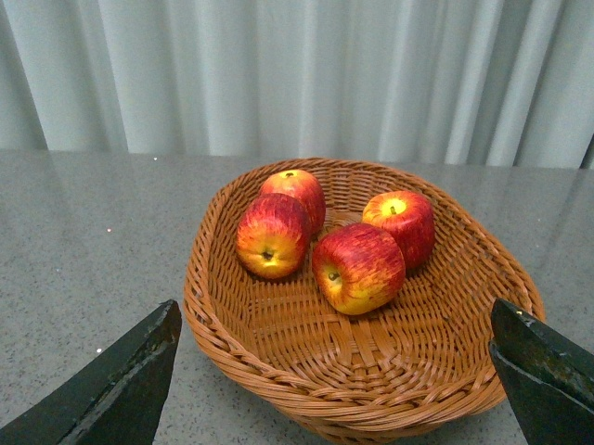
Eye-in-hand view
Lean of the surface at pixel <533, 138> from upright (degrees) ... 2 deg
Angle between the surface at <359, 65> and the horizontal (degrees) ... 88 deg
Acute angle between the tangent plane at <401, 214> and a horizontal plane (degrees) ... 20 deg
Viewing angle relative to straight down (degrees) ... 61 deg
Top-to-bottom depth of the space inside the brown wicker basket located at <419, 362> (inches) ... 2in
